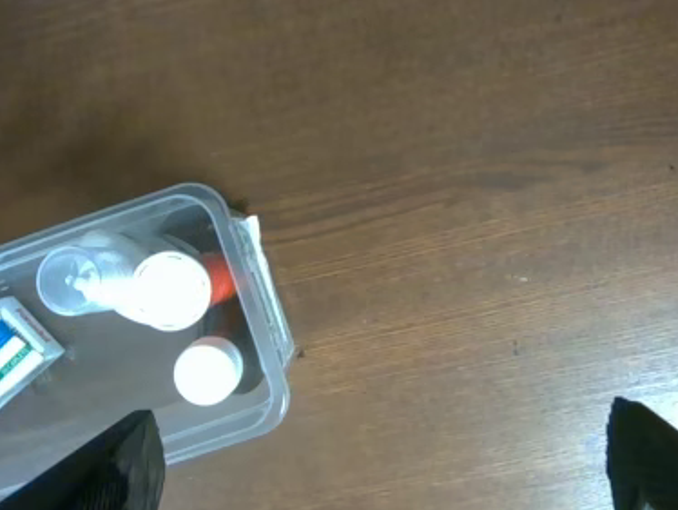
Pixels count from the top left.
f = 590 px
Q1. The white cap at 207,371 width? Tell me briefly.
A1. About 33 millimeters.

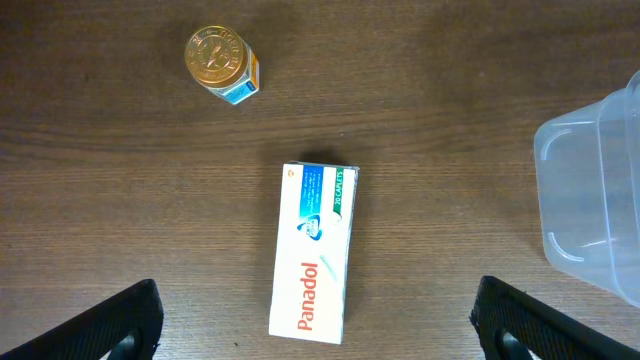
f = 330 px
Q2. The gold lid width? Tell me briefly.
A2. About 39 millimeters.

